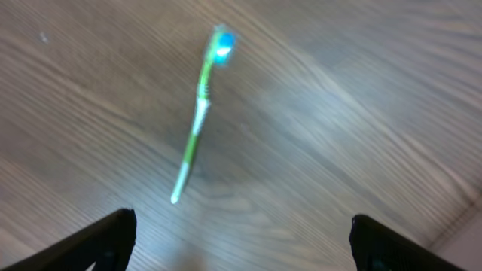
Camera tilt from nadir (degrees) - 8°
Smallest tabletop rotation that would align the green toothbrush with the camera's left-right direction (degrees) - 70°
